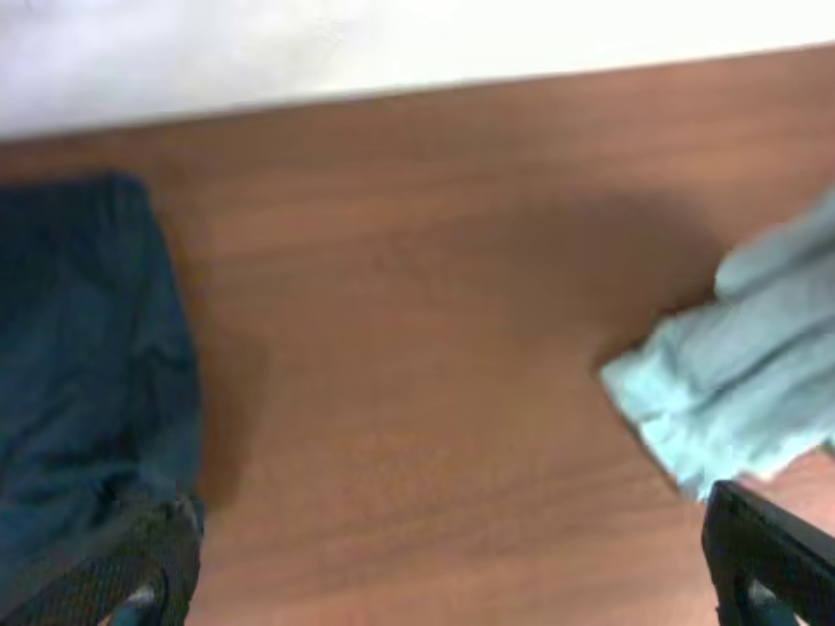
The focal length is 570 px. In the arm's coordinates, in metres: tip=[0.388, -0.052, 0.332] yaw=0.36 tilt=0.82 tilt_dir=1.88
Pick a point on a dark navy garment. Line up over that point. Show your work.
Dark navy garment: pixel (18, 383)
Spot straight below the gripper: (428, 526)
Gap right in the image ≈ -0.274 m
Gap up in the image ≈ 0.085 m
Image right, in the arm's axes = (cos(yaw), sin(yaw)) = (cos(0.36), sin(0.36)) = (0.936, 0.352)
Image up, in the arm's axes = (-sin(yaw), cos(yaw)) = (-0.352, 0.936)
Move = gap right × image right + gap up × image up = -0.274 × (0.936, 0.352) + 0.085 × (-0.352, 0.936) = (-0.286, -0.017) m
Target = tip + move = (0.388, -0.052) + (-0.286, -0.017) = (0.102, -0.069) m
Length of the move = √((-0.286)² + (-0.017)²) = 0.287 m
Lined up already (within 0.02 m)? 0.287 ≥ 0.02, so no
